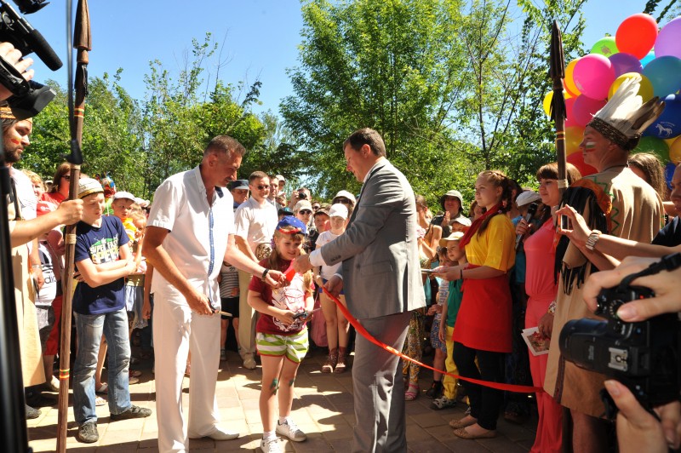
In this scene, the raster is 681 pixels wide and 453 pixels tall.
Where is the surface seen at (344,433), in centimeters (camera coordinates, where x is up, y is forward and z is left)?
(-181, 428, -3)

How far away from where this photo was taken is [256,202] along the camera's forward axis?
22.1ft

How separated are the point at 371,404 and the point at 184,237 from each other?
181 centimetres

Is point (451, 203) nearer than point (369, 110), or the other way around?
point (451, 203)

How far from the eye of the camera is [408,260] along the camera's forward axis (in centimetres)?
332

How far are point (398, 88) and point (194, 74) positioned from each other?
798 cm

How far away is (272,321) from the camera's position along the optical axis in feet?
12.6

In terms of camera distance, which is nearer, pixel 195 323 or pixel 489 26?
pixel 195 323

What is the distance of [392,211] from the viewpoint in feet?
10.9

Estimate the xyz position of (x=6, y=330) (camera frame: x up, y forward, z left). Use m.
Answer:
(-0.19, 0.89, 0.61)

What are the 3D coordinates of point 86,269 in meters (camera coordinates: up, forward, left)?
(-0.37, 4.21, 2.18)

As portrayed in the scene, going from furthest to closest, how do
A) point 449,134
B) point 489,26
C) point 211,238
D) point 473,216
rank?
1. point 449,134
2. point 489,26
3. point 473,216
4. point 211,238

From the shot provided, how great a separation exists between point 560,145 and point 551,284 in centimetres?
105

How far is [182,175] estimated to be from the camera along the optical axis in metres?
3.70

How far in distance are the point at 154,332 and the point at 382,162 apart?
6.87ft

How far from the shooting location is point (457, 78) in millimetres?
19969

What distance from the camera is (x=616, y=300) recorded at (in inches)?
48.0

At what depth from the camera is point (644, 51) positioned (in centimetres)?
508

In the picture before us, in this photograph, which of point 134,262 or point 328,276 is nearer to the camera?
point 134,262

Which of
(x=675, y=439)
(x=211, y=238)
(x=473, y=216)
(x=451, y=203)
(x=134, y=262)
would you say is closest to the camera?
(x=675, y=439)

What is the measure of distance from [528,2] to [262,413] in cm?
676

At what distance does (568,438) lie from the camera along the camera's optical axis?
10.6ft

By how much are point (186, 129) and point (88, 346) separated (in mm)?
13919
